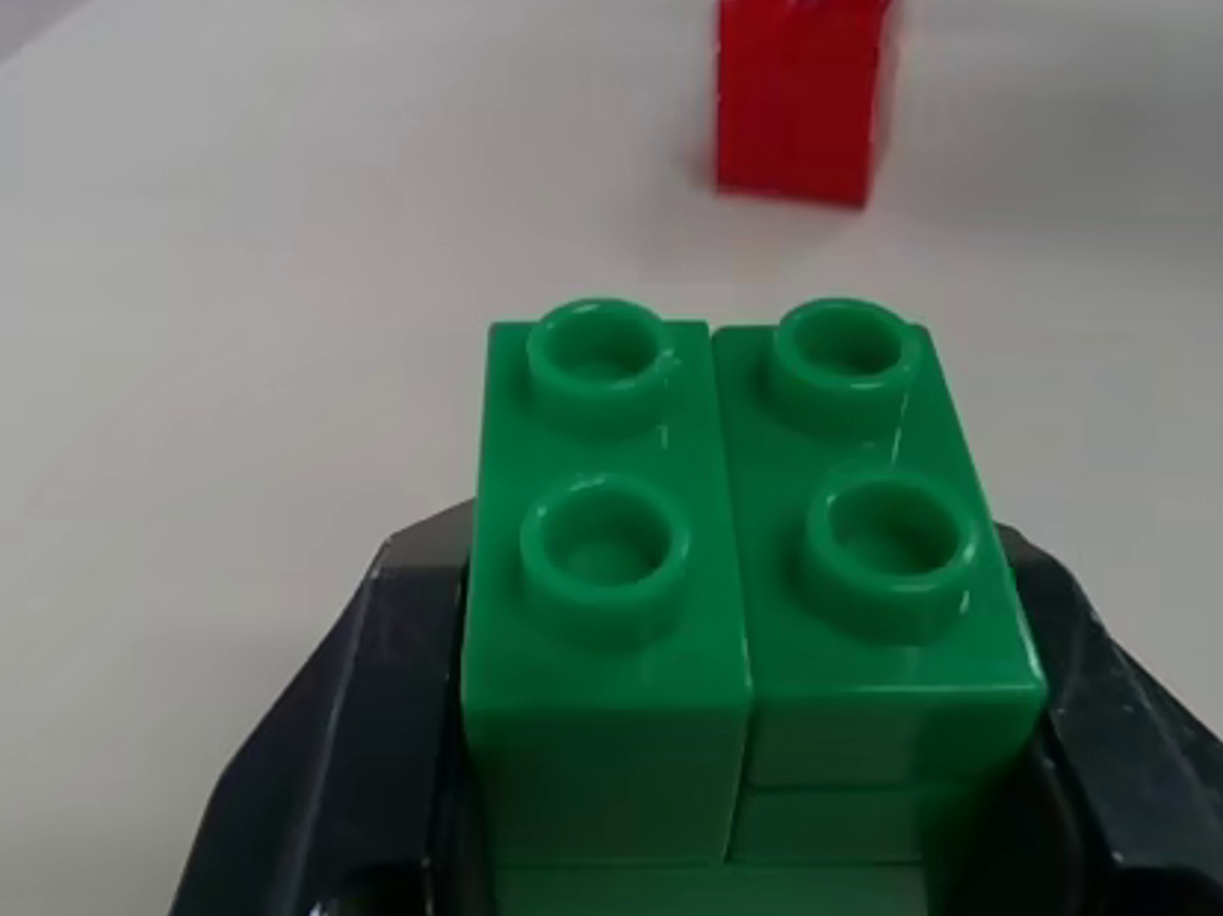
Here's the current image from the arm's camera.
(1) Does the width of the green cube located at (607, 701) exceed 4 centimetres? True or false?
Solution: false
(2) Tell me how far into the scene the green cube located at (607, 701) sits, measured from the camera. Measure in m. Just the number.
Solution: 0.063
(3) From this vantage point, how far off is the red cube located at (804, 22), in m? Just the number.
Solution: 0.206
